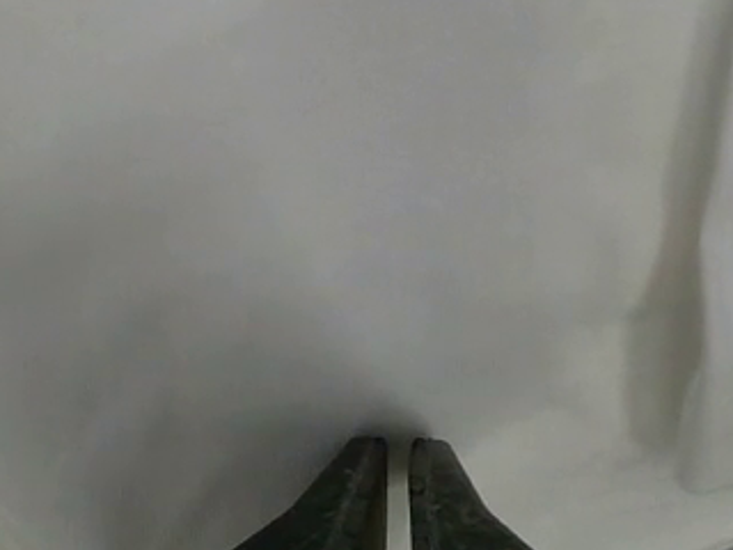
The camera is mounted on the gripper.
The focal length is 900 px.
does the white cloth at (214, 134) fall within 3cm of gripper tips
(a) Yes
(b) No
(b) No
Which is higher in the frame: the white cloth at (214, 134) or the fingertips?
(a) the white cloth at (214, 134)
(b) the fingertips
(a) the white cloth at (214, 134)
